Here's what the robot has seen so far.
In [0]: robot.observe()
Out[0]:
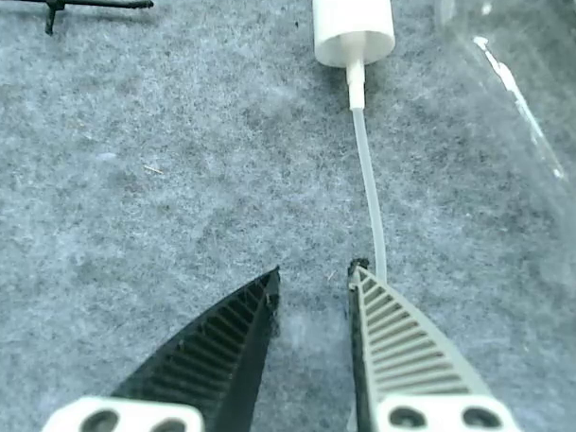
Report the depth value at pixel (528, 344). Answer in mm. 122 mm
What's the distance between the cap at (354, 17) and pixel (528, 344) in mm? 104 mm
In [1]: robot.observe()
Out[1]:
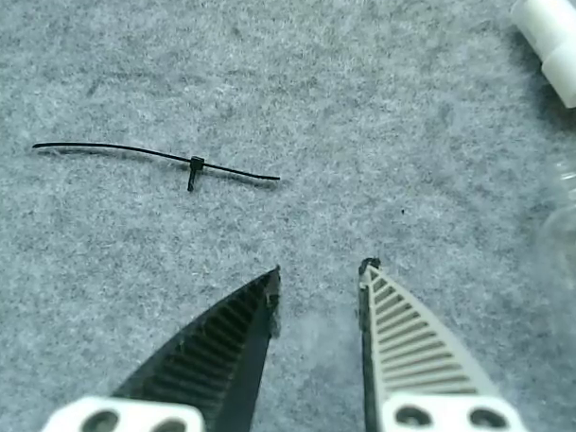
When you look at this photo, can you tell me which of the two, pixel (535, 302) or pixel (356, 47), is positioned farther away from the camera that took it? Pixel (356, 47)
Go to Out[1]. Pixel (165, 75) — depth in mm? 182 mm
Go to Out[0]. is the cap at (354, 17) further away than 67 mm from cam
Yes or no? Yes
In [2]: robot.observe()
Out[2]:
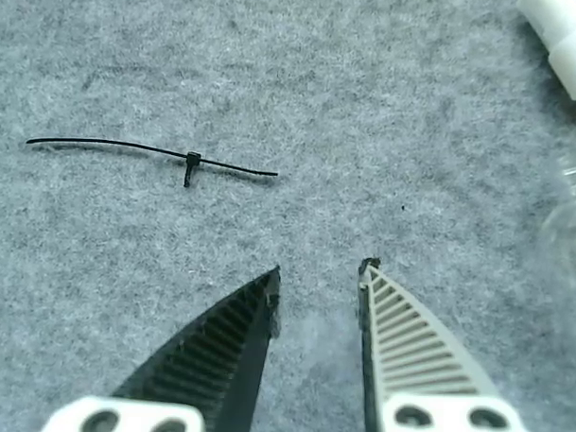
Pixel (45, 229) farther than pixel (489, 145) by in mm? 27 mm
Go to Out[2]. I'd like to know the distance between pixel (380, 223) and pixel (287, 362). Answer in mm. 61 mm
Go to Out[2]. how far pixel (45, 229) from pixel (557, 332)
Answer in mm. 197 mm
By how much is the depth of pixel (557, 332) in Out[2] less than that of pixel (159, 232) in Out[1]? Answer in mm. 32 mm
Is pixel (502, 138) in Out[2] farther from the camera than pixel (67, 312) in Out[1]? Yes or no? No
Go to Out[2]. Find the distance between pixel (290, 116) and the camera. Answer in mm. 166 mm
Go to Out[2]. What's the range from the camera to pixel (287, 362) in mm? 155 mm
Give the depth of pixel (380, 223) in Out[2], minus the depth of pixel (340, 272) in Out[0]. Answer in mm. 26 mm
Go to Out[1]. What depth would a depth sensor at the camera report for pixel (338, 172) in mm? 164 mm
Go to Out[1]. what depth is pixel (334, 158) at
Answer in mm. 165 mm
